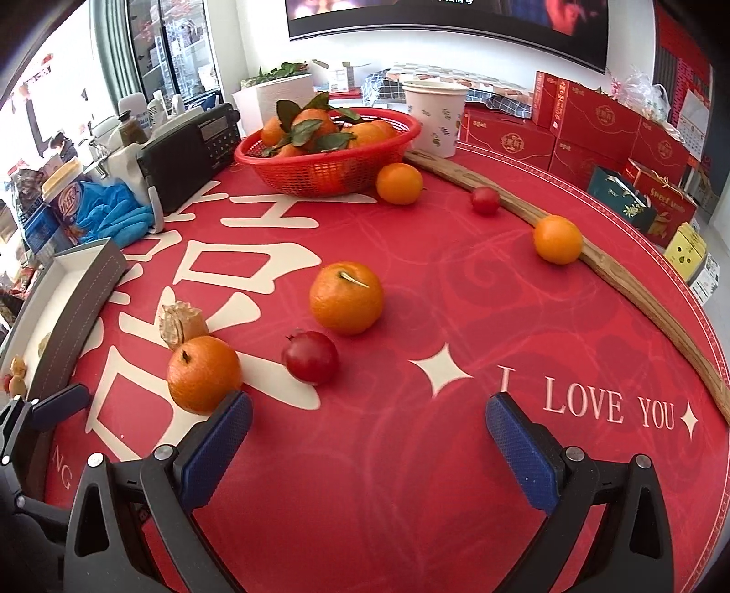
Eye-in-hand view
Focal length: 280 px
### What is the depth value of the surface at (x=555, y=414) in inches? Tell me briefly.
4.1 inches.

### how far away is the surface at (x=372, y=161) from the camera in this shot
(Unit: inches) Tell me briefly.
Looks like 7.3 inches.

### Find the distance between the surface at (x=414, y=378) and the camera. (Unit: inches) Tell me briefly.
That's 4.8 inches.

